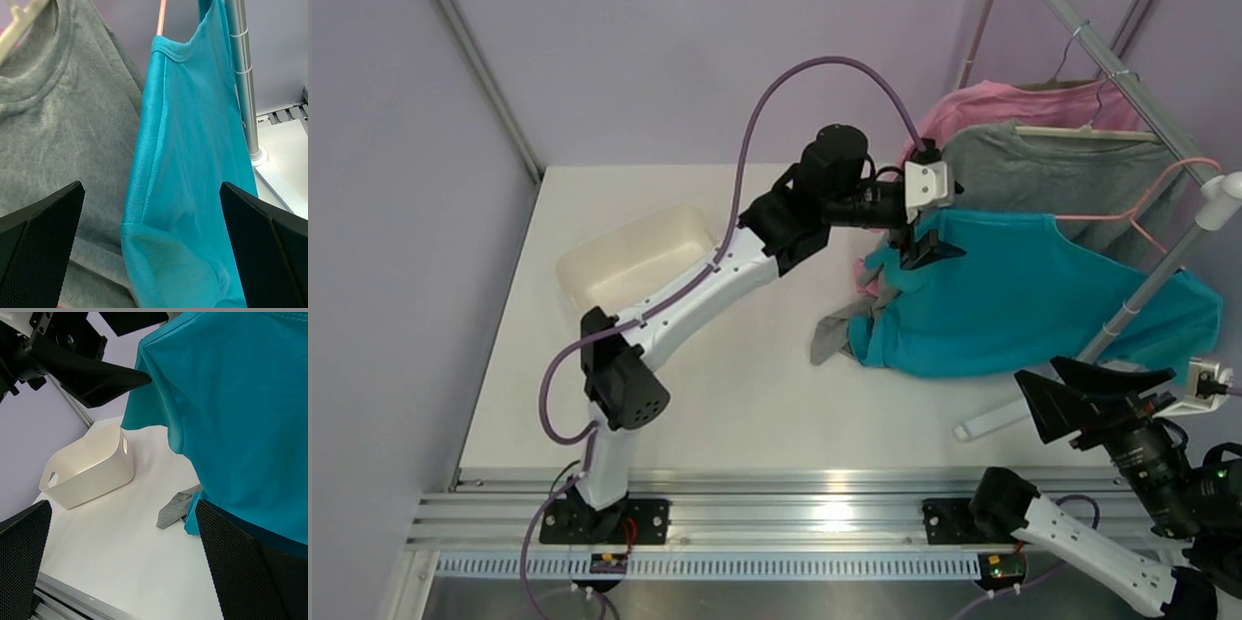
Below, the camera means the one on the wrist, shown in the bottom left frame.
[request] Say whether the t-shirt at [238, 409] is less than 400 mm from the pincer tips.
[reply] Yes.
